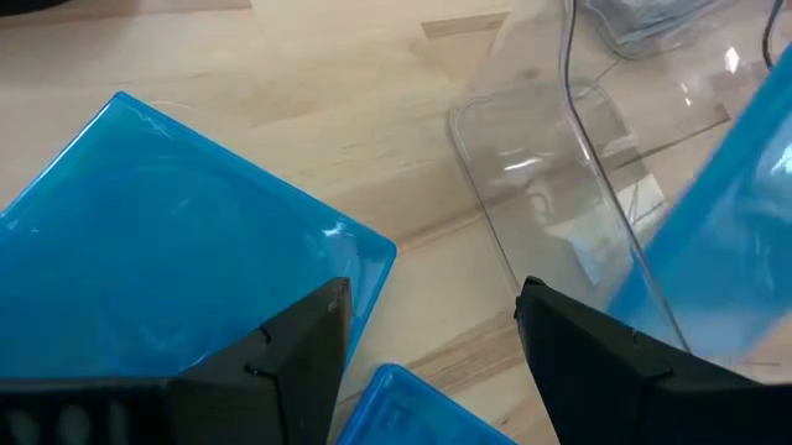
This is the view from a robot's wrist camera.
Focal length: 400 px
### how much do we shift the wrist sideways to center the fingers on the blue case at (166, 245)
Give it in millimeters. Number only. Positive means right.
-104

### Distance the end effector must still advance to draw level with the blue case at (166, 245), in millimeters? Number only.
51

